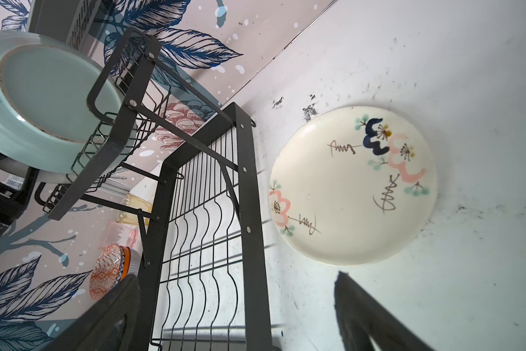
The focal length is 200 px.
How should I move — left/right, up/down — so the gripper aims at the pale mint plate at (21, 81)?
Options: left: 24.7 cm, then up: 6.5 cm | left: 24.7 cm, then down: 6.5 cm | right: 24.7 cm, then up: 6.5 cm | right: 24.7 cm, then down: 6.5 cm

left: 24.7 cm, then up: 6.5 cm

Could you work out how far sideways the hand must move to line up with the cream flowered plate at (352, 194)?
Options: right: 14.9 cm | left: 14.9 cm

right: 14.9 cm

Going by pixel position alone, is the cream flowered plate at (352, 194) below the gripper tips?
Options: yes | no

no

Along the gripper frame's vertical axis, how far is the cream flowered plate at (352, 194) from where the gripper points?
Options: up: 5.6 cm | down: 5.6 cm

down: 5.6 cm

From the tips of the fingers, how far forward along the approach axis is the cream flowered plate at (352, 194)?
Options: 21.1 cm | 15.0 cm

15.0 cm

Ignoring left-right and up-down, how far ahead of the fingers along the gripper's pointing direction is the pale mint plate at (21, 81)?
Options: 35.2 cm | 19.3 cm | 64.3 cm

19.3 cm

